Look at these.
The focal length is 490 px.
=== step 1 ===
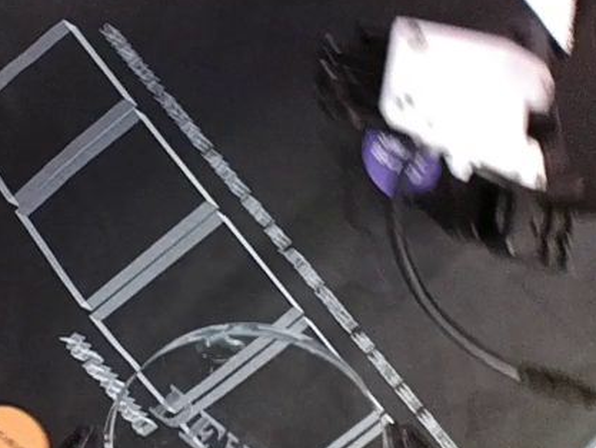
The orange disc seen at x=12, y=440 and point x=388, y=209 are two hundred seventy-three millimetres apart.
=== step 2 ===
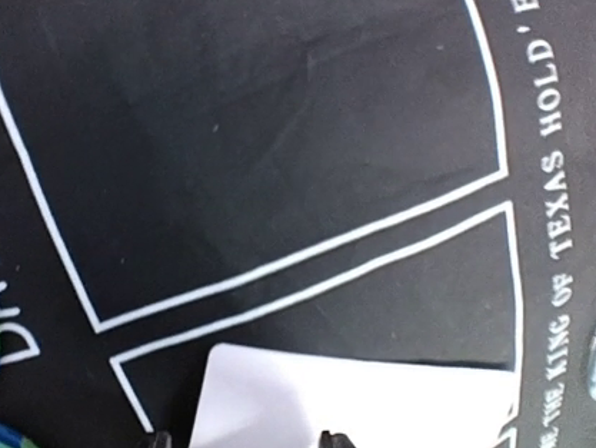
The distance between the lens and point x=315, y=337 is one hundred two millimetres.
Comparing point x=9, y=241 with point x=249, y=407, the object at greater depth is point x=249, y=407.
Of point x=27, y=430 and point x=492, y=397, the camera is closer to point x=27, y=430.
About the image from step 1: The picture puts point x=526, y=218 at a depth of one hundred eighty-seven millimetres.
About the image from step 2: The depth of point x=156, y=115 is eighty millimetres.
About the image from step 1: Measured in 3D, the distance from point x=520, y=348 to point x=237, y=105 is two hundred thirty-three millimetres.
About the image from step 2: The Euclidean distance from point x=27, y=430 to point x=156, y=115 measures seventy-three millimetres.
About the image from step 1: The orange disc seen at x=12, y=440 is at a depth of two hundred forty-nine millimetres.
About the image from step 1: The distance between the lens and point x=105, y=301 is two hundred sixty millimetres.
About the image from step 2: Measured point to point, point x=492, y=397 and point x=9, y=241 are one hundred twenty-three millimetres apart.
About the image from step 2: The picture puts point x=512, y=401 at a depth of one hundred thirty millimetres.
